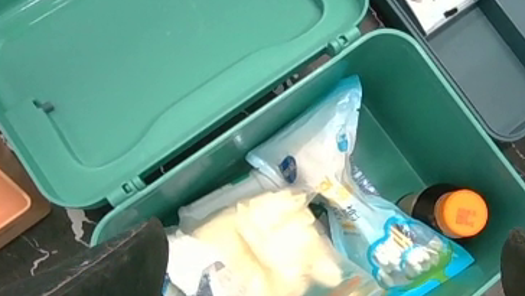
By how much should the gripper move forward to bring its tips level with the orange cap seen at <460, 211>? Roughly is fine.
0.12 meters
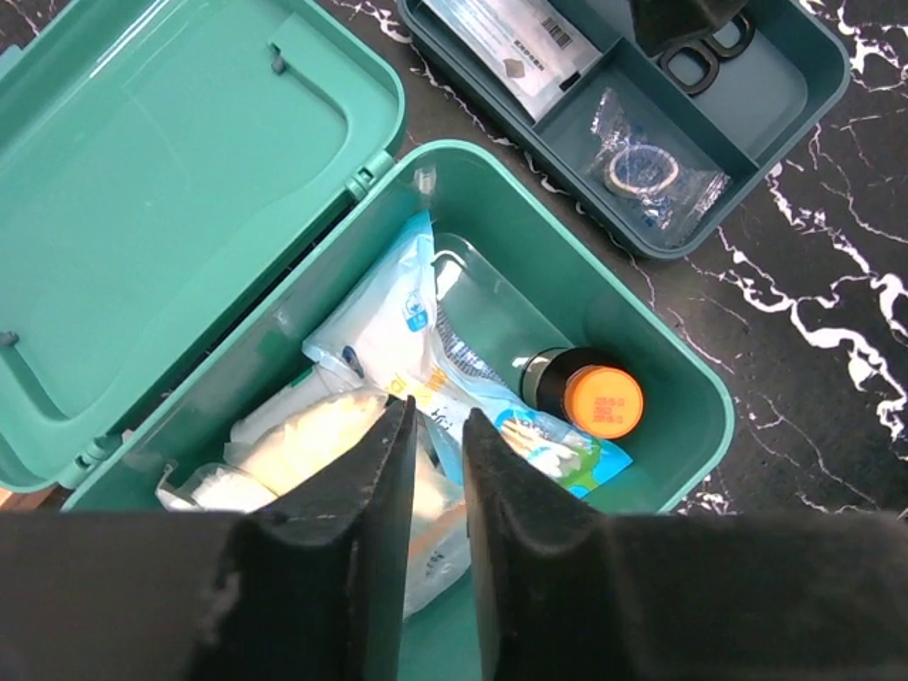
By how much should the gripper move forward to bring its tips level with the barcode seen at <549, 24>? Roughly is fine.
0.26 meters
